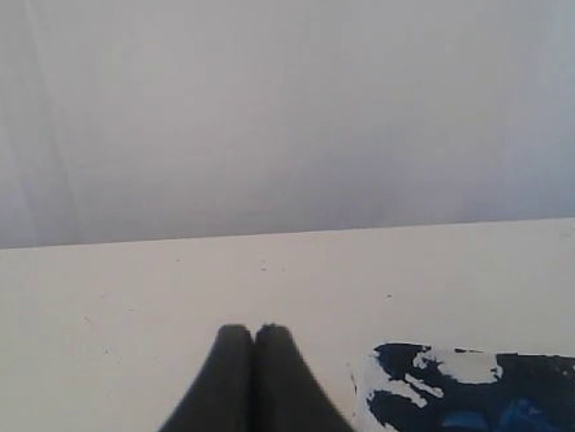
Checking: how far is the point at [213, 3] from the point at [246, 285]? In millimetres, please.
282 millimeters
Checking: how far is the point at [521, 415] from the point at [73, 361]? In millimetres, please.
342 millimeters
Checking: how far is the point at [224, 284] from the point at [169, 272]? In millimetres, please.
61 millimeters
